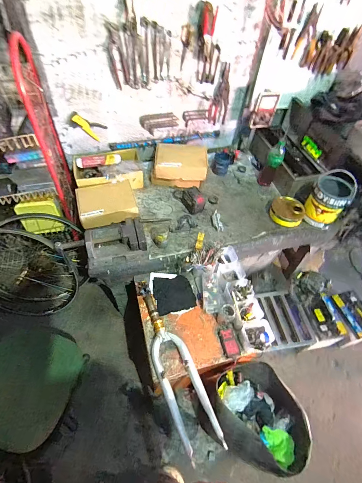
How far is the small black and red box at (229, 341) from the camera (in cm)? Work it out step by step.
Endpoints: (224, 328), (234, 358)
True span: about 12.6 cm
Span in the image = sqrt((234 - 224)^2 + (358 - 328)^2) = 32 px
Focal length: about 260 px
Distance from the camera = focal length * true span / span in the image = 260 * 12.6 / 32 = 102.4 cm
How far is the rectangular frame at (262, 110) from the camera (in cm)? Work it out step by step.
Endpoints: (267, 92), (255, 129)
True span: about 20.7 cm
Span in the image = sqrt((267 - 255)^2 + (129 - 92)^2) = 39 px
Distance from the camera = focal length * true span / span in the image = 260 * 20.7 / 39 = 138.0 cm
